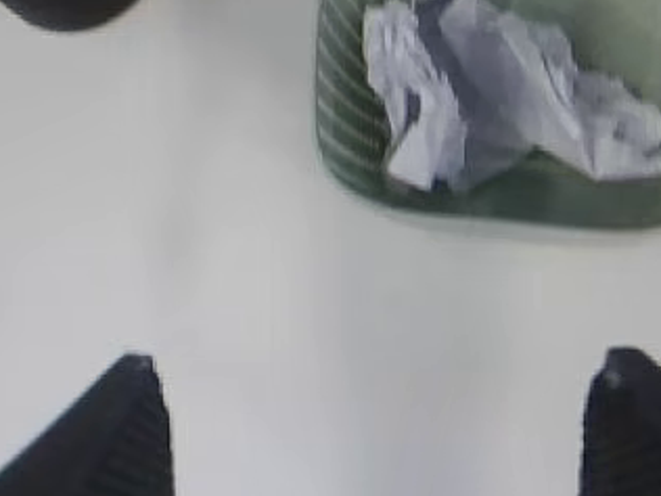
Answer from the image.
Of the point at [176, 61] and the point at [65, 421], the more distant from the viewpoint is the point at [176, 61].
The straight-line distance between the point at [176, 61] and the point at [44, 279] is 12 centimetres.
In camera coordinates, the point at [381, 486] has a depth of 43 centimetres.
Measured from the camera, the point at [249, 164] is 46 centimetres away.
